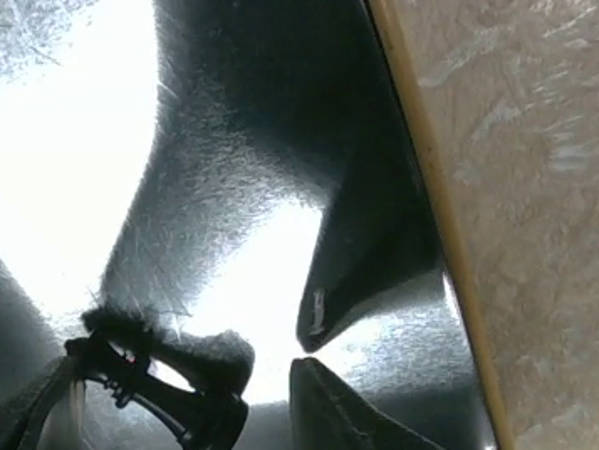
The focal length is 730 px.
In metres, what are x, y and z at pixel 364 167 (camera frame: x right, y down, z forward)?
(0.011, -0.010, 0.134)

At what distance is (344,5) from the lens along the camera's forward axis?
0.395ft

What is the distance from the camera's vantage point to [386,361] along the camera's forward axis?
0.510 ft

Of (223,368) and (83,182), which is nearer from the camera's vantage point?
(83,182)

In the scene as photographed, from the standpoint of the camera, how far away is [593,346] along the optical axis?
0.156 m

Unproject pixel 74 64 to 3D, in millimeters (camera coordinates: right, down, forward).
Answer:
(-39, -28, 125)

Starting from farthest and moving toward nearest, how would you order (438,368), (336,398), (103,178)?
(438,368), (103,178), (336,398)

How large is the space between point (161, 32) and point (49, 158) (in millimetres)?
32

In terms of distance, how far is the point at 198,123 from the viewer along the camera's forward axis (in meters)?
0.130

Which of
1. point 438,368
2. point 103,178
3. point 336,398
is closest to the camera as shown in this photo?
point 336,398

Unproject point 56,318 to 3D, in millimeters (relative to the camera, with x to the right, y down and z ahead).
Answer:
(-53, 20, 151)

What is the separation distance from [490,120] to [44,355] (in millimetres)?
103

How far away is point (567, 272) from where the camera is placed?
0.148 meters

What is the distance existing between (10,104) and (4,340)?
5.6 cm

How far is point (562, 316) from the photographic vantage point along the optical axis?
0.153 meters

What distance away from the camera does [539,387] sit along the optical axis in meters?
0.162

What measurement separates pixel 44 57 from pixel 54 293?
50 mm

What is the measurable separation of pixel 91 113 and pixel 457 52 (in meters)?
0.063

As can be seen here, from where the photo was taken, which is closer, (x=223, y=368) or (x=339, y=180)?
(x=339, y=180)

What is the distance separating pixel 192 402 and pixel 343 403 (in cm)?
5.8

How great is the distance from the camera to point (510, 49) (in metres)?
0.127

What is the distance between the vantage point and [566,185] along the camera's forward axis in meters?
0.138

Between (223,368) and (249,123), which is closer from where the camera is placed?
(249,123)
